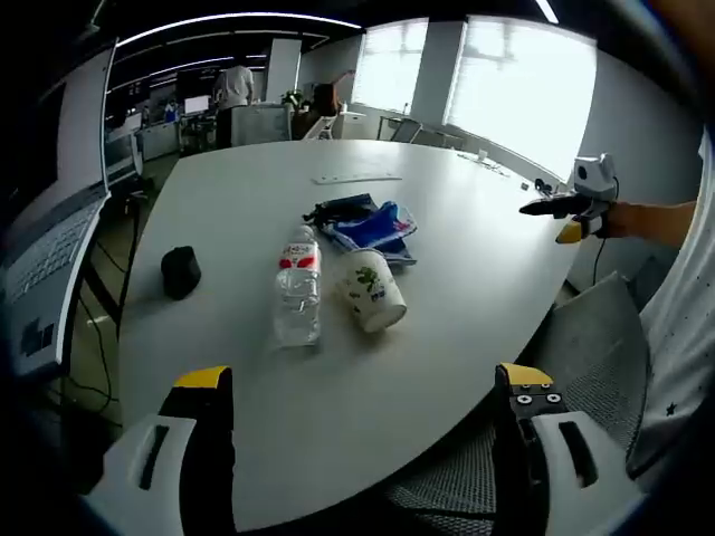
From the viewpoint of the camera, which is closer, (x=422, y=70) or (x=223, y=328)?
(x=223, y=328)

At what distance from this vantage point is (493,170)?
1.36m

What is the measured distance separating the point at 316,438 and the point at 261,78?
6598mm

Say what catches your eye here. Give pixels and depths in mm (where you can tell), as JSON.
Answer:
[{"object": "tipped paper cup", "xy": [371, 292], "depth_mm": 245}, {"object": "clear plastic water bottle", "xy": [296, 292]}, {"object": "white table", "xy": [448, 213], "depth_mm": 566}, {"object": "flat white strip", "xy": [355, 176], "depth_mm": 660}, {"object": "black computer mouse", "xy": [180, 271], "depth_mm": 248}]

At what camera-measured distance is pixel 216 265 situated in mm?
305

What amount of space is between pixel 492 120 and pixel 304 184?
8.634ft

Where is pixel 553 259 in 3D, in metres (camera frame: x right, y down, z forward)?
(0.535, -0.019, 0.504)

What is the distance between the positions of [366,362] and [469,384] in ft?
0.40

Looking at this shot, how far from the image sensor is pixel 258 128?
136.0 centimetres

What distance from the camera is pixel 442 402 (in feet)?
0.68

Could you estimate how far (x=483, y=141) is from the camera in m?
2.19

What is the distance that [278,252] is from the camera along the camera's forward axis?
348 mm

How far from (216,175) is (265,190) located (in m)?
0.23

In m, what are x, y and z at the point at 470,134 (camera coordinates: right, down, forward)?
(1.283, -1.573, 2.286)

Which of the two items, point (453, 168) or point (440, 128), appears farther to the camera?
point (440, 128)

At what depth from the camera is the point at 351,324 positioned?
0.27 meters

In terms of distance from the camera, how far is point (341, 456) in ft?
0.51

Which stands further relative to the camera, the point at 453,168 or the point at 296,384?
the point at 453,168
